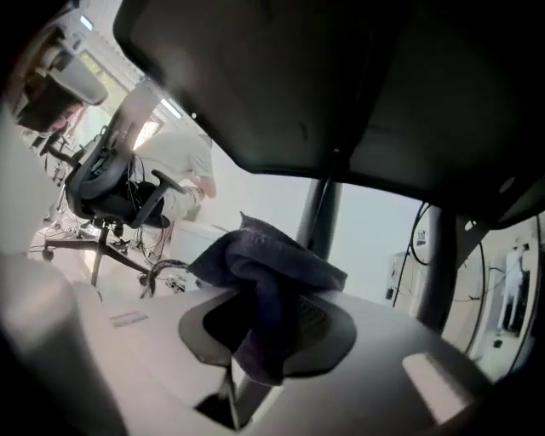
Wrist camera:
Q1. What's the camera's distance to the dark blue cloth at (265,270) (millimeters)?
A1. Roughly 101mm from the viewpoint.

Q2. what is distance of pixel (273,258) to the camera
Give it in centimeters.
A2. Pixel (273,258) sits about 9.9cm away.

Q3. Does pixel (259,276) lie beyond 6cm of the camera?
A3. yes

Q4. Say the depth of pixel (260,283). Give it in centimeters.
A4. 9.7cm.

